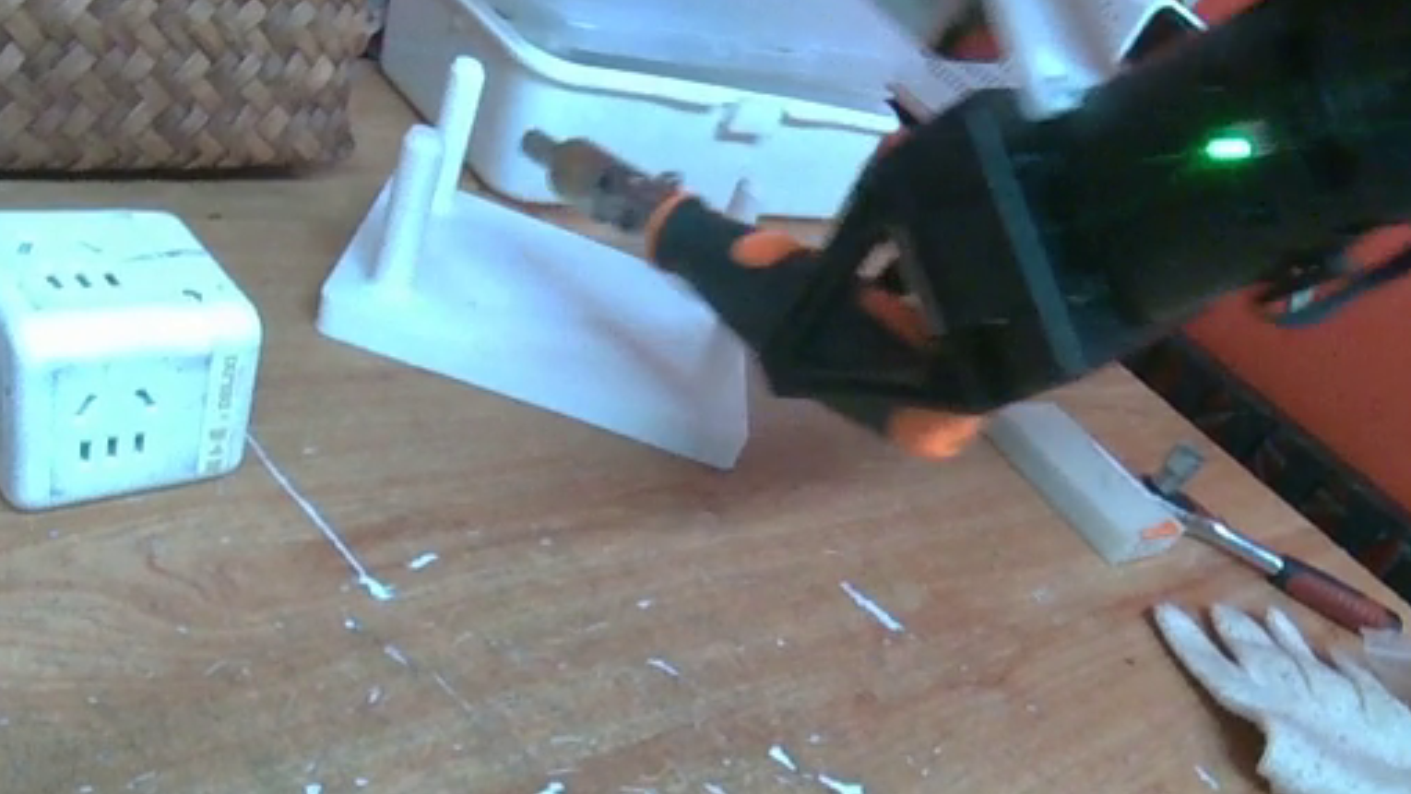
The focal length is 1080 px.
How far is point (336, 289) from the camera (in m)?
0.369
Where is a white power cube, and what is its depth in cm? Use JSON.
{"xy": [100, 338], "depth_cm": 24.8}
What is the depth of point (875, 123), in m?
0.616
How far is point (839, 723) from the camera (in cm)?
33.8
